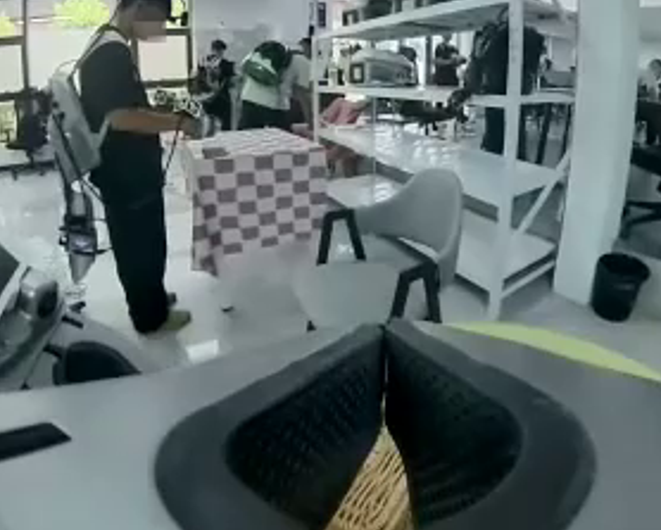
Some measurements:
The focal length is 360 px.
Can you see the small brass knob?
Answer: Nope
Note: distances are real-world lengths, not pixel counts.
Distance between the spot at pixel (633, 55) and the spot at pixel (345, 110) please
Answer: 2.80 m
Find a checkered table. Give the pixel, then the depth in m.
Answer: (260, 188), 1.64 m
